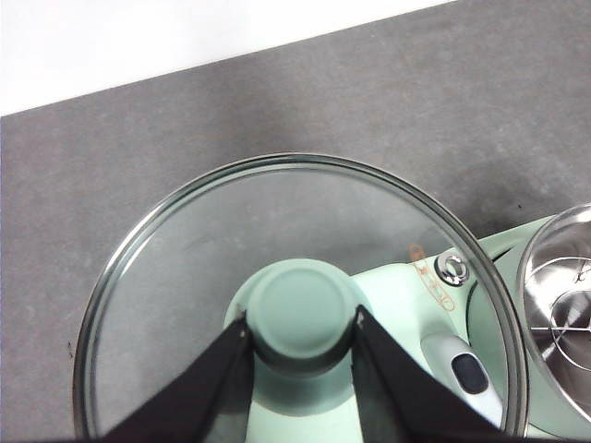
point (408, 199)-to-point (108, 55) depth gap: 0.271 meters.
point (575, 99) vs point (306, 334) farther: Point (575, 99).
deeper object, point (476, 311) vs point (40, 165): Point (40, 165).
measured depth of point (418, 163): 0.459 meters.
